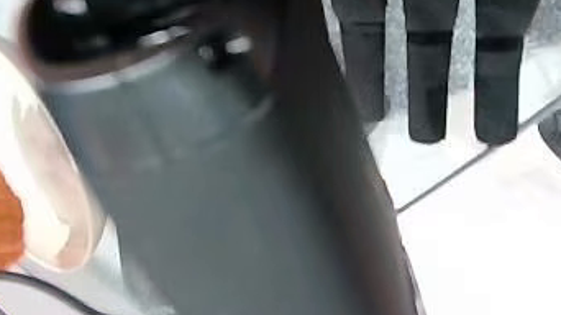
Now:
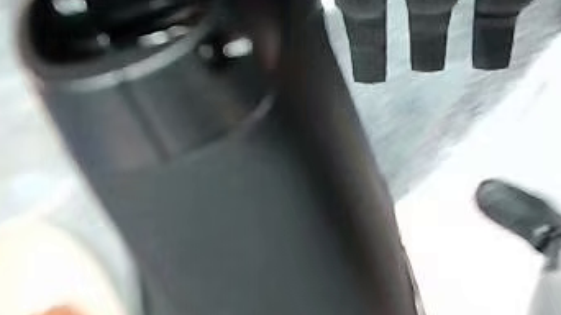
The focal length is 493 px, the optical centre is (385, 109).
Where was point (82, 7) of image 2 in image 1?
on the gripper
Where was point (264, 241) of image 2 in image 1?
moved
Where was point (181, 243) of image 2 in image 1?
on the gripper
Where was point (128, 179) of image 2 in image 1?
on the gripper
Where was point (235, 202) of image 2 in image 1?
on the gripper
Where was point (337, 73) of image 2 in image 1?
on the gripper
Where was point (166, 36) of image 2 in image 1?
on the gripper
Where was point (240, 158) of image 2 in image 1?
on the gripper
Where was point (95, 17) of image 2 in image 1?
on the gripper
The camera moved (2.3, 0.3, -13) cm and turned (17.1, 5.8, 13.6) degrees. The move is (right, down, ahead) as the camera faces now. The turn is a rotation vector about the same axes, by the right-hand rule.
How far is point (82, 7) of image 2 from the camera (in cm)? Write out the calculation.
Same point in image 1: it moves with the camera, so can't triangulate
Estimated depth ≈ 5.9 cm
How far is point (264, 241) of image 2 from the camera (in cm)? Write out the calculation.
Same point in image 1: it moved, so can't triangulate
Estimated depth ≈ 6.9 cm
